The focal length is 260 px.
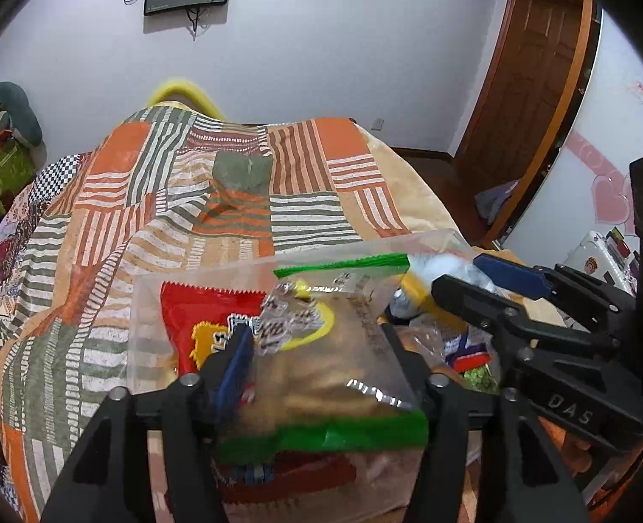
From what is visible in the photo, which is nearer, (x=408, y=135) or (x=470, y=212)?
(x=470, y=212)

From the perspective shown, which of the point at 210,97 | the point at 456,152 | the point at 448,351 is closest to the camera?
the point at 448,351

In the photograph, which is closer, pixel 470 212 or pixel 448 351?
pixel 448 351

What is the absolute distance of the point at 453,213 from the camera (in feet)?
4.912

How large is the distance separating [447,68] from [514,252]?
137.0 centimetres

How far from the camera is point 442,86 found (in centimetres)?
145.8

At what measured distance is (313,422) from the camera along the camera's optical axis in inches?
2.97

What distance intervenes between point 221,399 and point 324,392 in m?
0.034

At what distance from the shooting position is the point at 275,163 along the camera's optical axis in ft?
1.547

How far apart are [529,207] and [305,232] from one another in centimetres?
120.5

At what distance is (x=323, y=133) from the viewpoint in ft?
1.823

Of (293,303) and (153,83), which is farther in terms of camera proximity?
(153,83)

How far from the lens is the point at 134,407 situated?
5.9 cm

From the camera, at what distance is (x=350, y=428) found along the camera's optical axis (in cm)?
7.3

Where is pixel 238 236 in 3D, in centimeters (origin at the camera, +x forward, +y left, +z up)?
(35.0, 11.6, 3.4)

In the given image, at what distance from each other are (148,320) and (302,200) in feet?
1.152

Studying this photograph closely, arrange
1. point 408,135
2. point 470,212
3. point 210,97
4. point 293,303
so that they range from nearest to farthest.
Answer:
point 293,303 → point 210,97 → point 470,212 → point 408,135

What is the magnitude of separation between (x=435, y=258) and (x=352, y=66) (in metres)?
1.559

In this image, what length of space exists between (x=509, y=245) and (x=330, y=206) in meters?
1.183

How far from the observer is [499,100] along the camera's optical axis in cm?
134.1

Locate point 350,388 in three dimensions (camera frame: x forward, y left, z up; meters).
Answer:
(0.078, -0.010, -0.042)

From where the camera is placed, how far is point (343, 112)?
144.5 cm

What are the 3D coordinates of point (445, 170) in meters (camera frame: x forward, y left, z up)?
(1.915, -1.042, 0.761)
